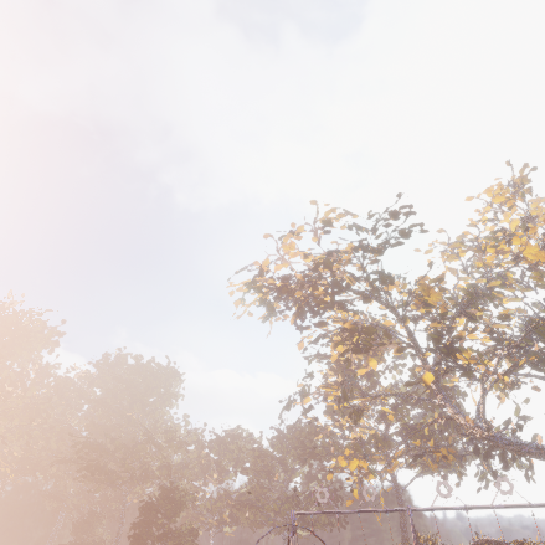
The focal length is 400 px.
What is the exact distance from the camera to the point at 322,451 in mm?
53285

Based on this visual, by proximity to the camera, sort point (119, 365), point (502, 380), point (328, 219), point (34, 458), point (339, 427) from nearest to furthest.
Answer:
point (328, 219)
point (502, 380)
point (339, 427)
point (34, 458)
point (119, 365)

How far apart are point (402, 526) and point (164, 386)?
1408 inches

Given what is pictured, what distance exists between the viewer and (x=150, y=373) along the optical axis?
59.6m

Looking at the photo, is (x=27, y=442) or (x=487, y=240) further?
(x=27, y=442)

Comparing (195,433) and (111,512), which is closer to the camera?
(195,433)

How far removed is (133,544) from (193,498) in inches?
265

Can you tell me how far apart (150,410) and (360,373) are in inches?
1460

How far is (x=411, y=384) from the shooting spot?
29676 millimetres

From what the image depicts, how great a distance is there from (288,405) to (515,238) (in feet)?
79.4

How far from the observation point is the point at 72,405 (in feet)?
246

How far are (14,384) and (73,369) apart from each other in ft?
45.1

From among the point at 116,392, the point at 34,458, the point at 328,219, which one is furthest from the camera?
the point at 34,458

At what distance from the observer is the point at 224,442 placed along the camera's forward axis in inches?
2644

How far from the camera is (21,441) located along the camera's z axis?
195 ft

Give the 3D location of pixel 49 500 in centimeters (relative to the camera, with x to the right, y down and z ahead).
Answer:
(-4035, 4052, 7206)

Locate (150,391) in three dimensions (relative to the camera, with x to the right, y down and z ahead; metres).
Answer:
(-18.00, 17.08, 58.39)

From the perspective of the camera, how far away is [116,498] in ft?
238

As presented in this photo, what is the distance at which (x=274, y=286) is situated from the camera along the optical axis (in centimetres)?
3336

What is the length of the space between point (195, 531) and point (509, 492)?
33228 mm

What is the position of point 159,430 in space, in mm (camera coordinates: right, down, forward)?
(-18682, 25273, 65705)

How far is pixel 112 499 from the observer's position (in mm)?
71409
